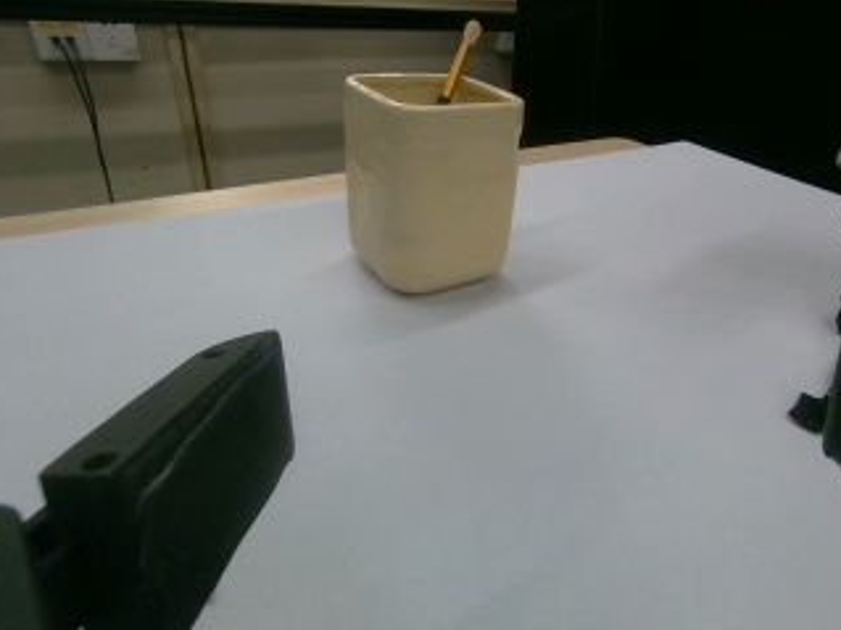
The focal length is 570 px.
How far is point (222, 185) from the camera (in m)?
1.439
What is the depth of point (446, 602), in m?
0.178
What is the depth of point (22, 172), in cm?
113.9
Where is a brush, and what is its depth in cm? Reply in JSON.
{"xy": [470, 32], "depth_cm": 34.3}
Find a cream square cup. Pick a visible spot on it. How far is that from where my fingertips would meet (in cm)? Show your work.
Where the fingertips would meet: at (554, 346), depth ≈ 11.2 cm
Cream square cup: at (428, 148), depth ≈ 28.1 cm
Ahead = object depth − fingertip depth = 28.1 − 11.2 = 16.9 cm
Right of the fingertips ≈ -4.6 cm
Down from the fingertips ≈ -8.7 cm
Distance = √(ahead² + right² + down²) = √(16.9² + (-4.6)² + (-8.7)²) = 19.6 cm
